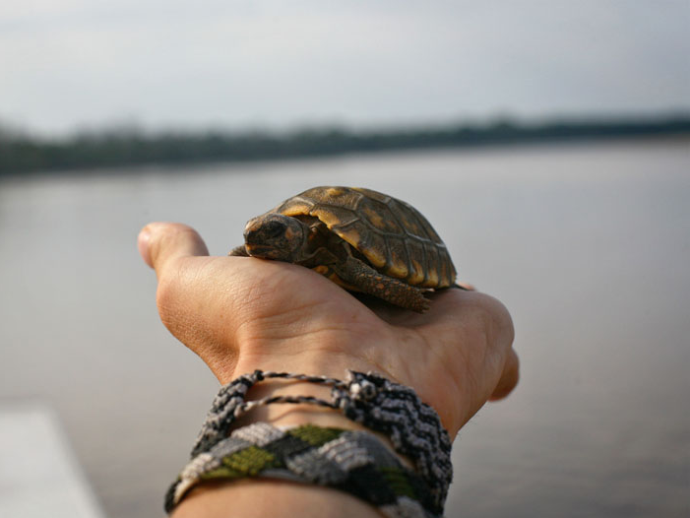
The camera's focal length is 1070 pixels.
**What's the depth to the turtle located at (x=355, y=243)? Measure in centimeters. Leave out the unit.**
33.0

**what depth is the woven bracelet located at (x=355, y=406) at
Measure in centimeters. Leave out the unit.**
22.9

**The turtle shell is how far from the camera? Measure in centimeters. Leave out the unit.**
34.1

